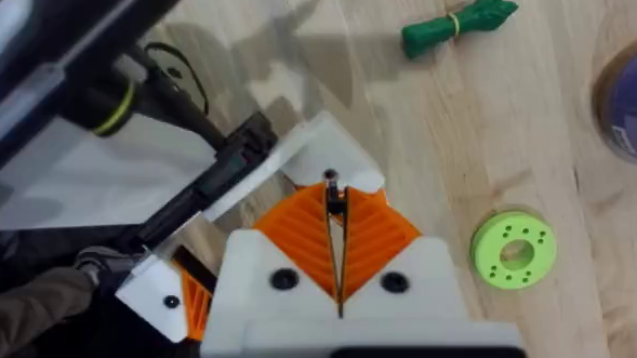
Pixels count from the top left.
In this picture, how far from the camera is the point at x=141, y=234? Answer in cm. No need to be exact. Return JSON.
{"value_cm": 22}

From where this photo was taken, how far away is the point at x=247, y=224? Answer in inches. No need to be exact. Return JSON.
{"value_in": 17}

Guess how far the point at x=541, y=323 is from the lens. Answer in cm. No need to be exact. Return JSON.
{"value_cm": 47}

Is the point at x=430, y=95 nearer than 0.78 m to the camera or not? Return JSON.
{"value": true}

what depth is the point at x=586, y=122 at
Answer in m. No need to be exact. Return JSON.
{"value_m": 0.40}

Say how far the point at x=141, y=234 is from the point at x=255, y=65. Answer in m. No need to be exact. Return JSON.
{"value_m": 0.21}

